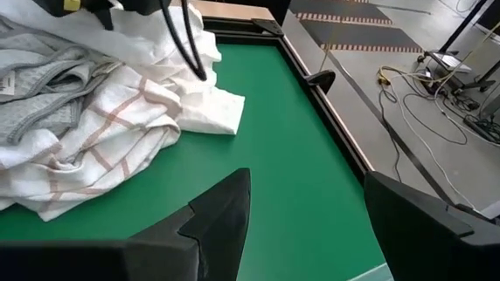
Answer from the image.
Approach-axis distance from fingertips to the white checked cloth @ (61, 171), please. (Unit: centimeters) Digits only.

14.0

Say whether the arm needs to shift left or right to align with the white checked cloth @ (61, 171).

left

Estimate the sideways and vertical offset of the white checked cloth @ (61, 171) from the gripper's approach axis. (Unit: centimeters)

21.9 left, 7.4 down

